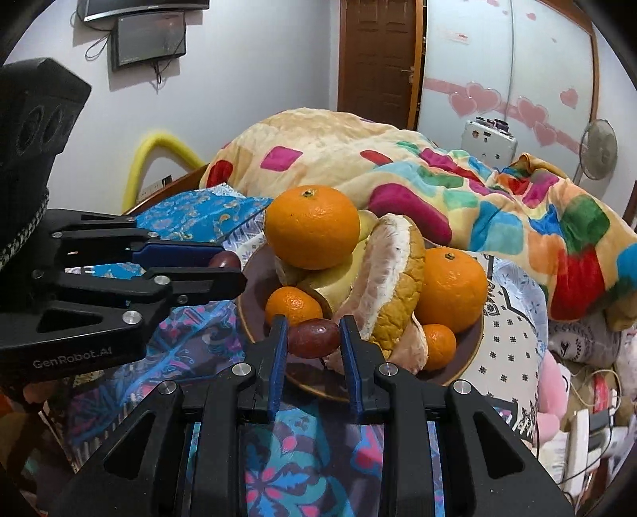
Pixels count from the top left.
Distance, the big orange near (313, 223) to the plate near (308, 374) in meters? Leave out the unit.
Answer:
0.086
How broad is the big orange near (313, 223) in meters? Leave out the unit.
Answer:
0.060
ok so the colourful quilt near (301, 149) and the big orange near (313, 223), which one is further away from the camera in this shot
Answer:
colourful quilt
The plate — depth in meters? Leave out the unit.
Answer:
0.130
